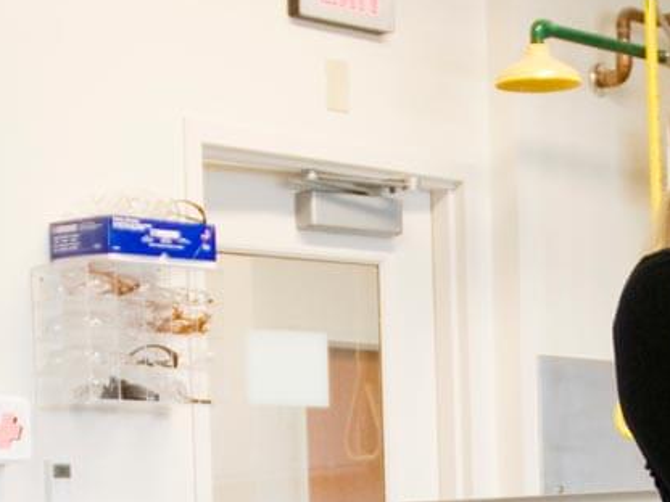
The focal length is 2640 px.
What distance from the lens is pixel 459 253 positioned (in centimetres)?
628

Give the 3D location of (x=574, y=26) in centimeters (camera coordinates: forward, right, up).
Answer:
(655, 60, 56)

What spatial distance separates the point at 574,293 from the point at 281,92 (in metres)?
1.10

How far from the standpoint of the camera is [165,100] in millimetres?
5494

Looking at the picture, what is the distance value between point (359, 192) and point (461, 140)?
1.19 feet

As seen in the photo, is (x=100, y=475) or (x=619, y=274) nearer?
(x=100, y=475)

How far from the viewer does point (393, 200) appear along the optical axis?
20.1 feet

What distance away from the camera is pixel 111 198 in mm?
5283

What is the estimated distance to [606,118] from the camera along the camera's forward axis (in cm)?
666

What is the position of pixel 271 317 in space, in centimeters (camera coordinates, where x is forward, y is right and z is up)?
(591, -14, -15)

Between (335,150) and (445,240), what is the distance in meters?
0.52

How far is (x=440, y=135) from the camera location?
621 centimetres

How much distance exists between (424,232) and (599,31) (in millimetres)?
785

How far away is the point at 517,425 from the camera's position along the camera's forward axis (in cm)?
630

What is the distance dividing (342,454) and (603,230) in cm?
103

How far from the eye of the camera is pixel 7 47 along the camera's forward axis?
5.17 metres

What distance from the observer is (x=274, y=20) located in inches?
228

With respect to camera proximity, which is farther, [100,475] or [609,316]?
[609,316]

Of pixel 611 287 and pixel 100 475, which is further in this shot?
pixel 611 287

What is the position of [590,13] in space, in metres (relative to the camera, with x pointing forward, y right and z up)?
(6.62, 0.64, 0.60)

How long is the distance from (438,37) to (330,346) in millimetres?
792
